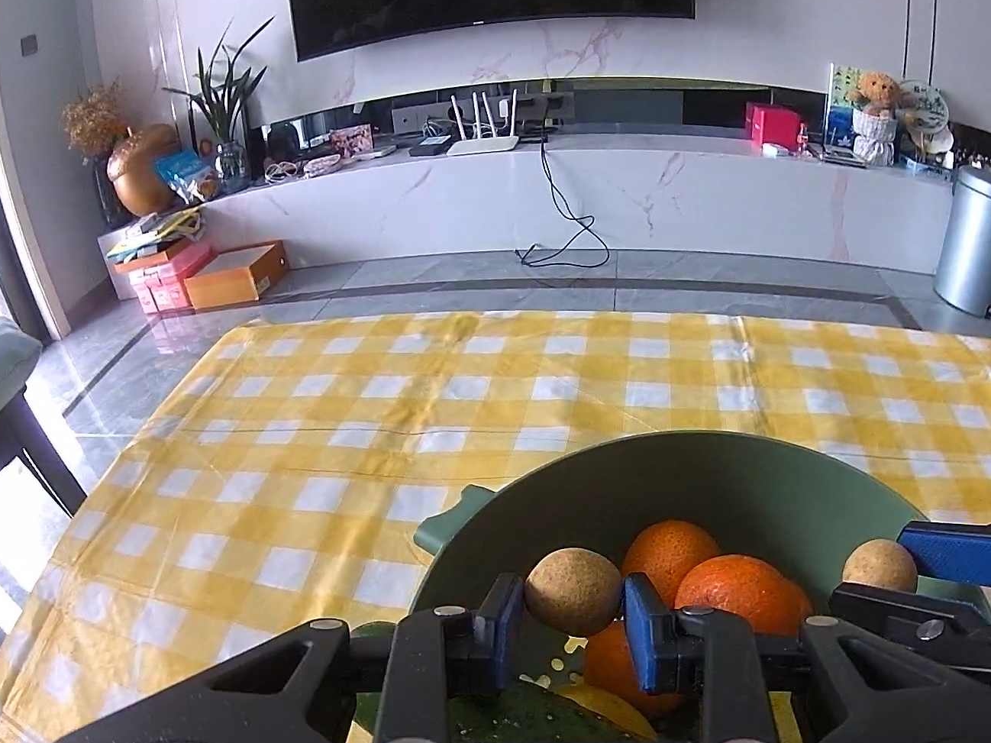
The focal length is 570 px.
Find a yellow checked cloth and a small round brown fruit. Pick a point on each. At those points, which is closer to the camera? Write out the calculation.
Yellow checked cloth: pixel (500, 399), depth ≈ 38.2 cm
Small round brown fruit: pixel (573, 591), depth ≈ 15.0 cm
Depths: 15.0 < 38.2
Closer: small round brown fruit
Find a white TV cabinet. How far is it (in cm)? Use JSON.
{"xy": [614, 194], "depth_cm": 146.1}
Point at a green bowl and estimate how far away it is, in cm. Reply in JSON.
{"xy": [730, 468], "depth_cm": 23.1}
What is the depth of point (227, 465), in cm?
34.4
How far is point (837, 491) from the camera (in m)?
0.21
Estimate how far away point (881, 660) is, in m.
0.08
